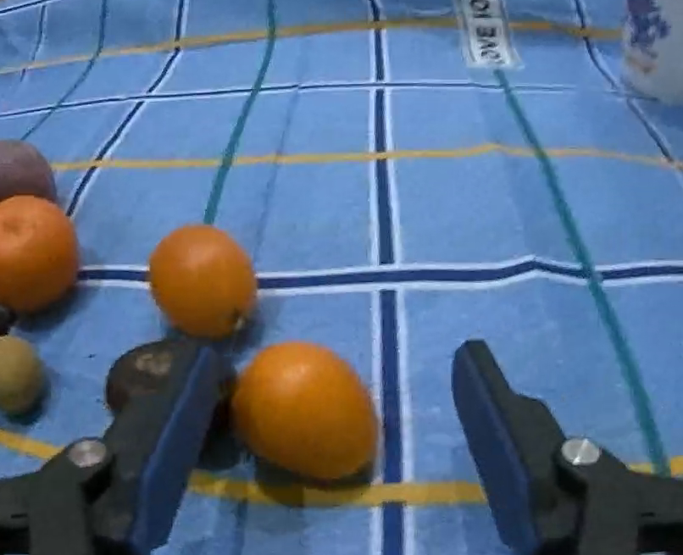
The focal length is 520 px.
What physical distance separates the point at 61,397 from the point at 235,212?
0.107 meters

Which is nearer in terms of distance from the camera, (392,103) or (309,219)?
(309,219)

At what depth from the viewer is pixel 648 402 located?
13.5 centimetres

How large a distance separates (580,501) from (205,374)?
76mm

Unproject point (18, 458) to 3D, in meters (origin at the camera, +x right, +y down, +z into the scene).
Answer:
(-0.105, 0.063, 0.140)

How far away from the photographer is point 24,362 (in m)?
0.150

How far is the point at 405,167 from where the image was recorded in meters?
0.231

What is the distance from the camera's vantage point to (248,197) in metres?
0.227

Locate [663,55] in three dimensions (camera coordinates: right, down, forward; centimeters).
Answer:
(19.9, -12.9, 25.1)

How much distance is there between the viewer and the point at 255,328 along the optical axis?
0.175 meters

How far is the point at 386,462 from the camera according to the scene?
137 millimetres

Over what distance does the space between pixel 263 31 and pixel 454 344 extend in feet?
0.964

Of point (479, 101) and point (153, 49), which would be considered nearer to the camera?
point (479, 101)

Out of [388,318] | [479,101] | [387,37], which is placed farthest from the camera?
[387,37]

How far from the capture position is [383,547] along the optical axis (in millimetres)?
119

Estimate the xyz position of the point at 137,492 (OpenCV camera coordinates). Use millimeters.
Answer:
(-31, 34, 70)

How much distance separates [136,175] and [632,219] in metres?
0.236

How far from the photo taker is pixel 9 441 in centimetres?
14.4

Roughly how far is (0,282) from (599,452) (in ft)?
0.636

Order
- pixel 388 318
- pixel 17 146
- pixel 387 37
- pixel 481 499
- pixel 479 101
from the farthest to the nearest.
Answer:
1. pixel 387 37
2. pixel 479 101
3. pixel 17 146
4. pixel 388 318
5. pixel 481 499

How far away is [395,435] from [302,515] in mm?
34

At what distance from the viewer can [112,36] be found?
0.374 metres

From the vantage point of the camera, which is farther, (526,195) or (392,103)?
(392,103)
